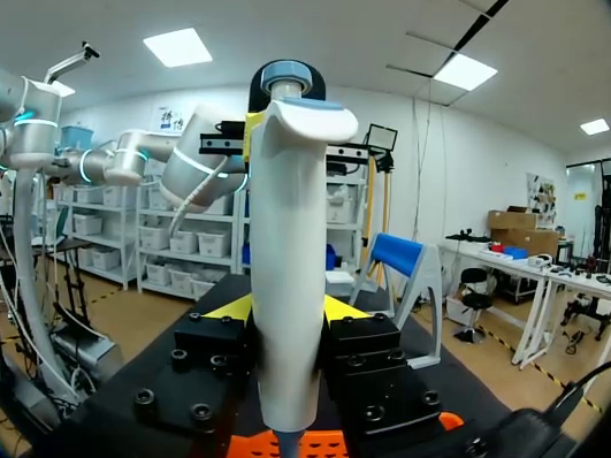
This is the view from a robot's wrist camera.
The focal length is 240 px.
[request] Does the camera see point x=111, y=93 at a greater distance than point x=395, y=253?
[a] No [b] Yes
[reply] b
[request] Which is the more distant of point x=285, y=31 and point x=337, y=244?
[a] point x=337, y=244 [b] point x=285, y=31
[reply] a
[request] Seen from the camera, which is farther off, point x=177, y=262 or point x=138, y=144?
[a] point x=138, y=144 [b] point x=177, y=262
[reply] b
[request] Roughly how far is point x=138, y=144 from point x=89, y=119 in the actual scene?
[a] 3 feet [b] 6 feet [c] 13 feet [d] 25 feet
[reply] c
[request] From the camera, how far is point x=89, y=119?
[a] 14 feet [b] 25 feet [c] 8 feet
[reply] c
